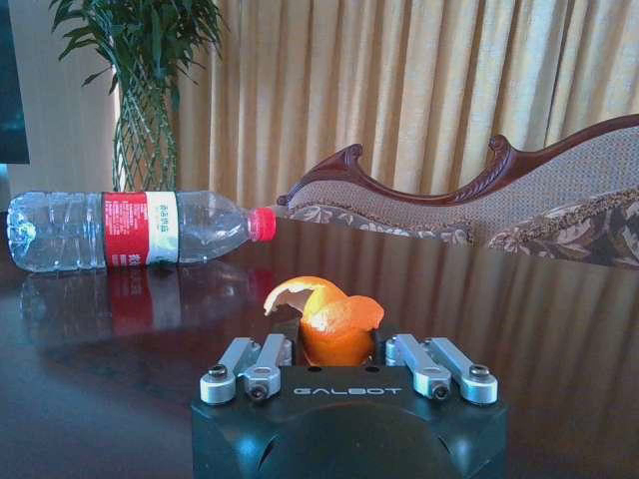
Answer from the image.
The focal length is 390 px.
1. So how far is the bottle located at (129, 231) from the point at (360, 57)? Don't use digits.
Two hundred five centimetres
2. What's the straight distance from the point at (354, 152) over to the point at (230, 39)? Don't use digits.
One hundred twenty-two centimetres
3. Has the bottle located at (129, 231) got more than 14 centimetres of space between it and the camera? Write 1 for yes and 0 for no.
1
4. Checking: how far is the point at (285, 105) from the point at (149, 80)? Don't use digits.
Seventy-seven centimetres
5. Of the two, the point at (133, 326) and the point at (230, 39), which is closest to the camera?
The point at (133, 326)
6. Looking at this photo, what's the depth of the point at (285, 105)? Don't use digits.
Two hundred twenty-eight centimetres
7. Identify the one closer to the camera: the point at (38, 70) or the point at (354, 152).
The point at (354, 152)
8. Which is closer to the camera if you compare the point at (149, 80) and the point at (360, 57)?
The point at (149, 80)
